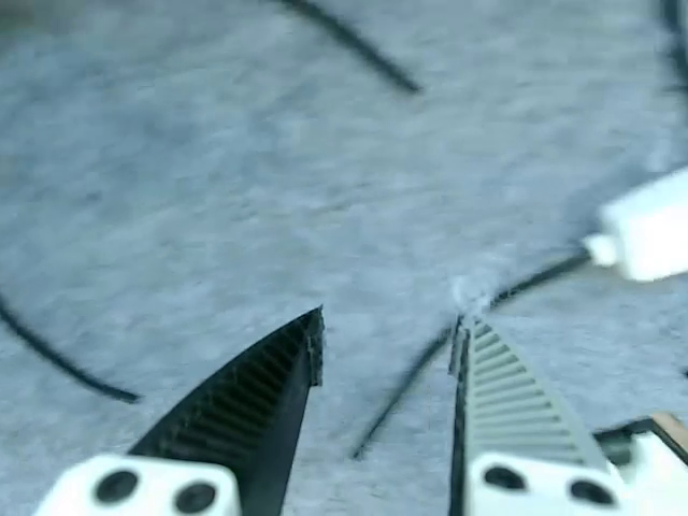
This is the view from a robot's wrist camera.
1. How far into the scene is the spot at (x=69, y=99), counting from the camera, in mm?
Approx. 162 millimeters.
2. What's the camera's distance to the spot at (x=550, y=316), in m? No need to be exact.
Approx. 0.21 meters.
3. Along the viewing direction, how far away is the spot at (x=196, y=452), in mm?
Approx. 83 millimeters.
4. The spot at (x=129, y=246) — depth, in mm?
Approx. 187 millimeters.
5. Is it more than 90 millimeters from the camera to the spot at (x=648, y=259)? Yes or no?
Yes.
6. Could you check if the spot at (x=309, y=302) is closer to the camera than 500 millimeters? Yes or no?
Yes.
